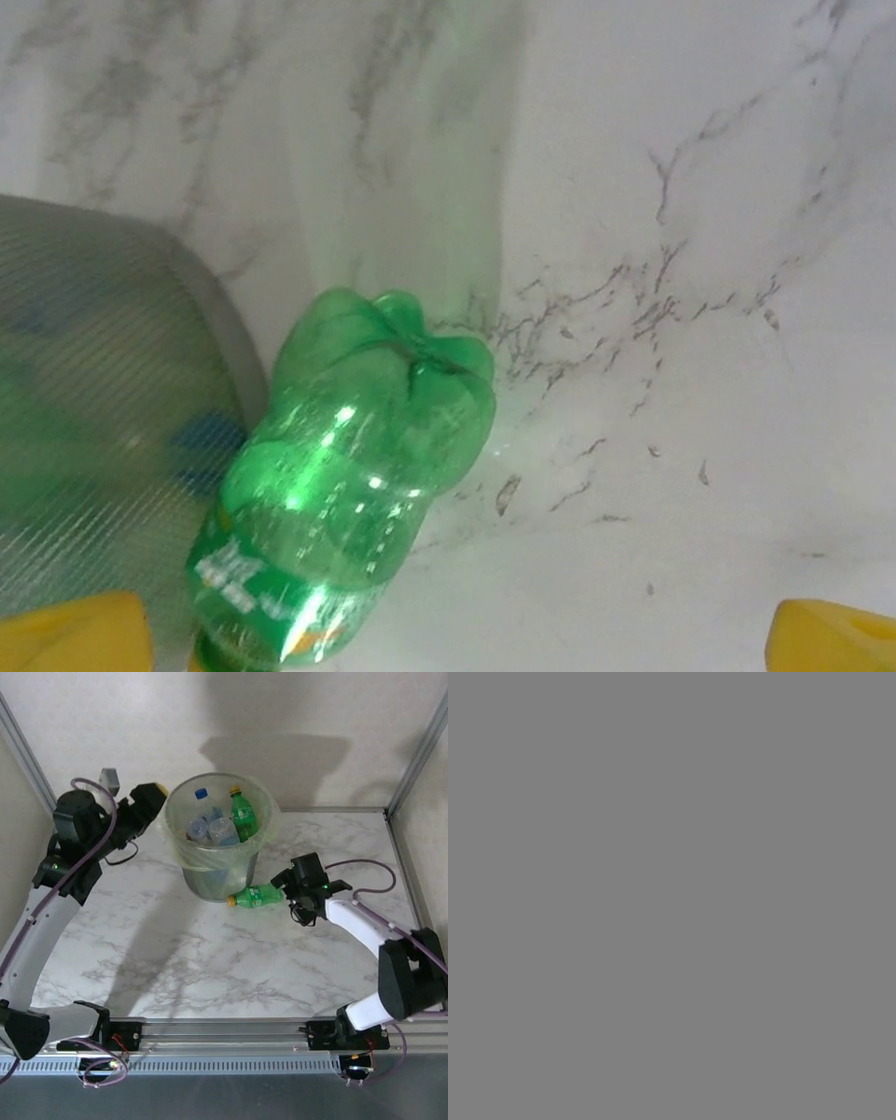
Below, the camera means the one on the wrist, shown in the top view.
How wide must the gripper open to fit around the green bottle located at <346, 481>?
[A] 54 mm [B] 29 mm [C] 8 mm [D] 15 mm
A
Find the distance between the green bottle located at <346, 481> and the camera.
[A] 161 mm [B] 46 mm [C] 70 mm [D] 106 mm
A
